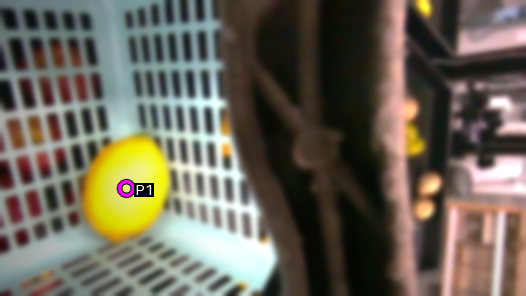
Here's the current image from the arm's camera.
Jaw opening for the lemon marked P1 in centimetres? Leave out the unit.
7.3
